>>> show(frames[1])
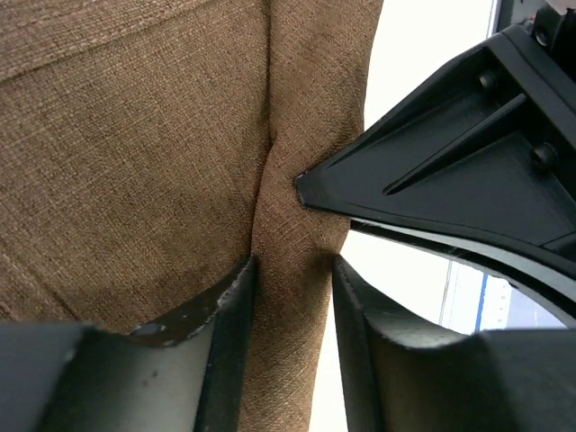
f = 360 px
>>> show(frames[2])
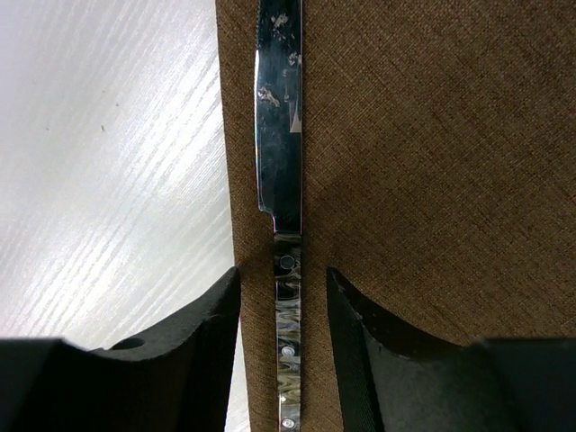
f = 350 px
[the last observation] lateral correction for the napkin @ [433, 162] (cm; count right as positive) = 6
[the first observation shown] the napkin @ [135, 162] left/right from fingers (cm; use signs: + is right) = -5
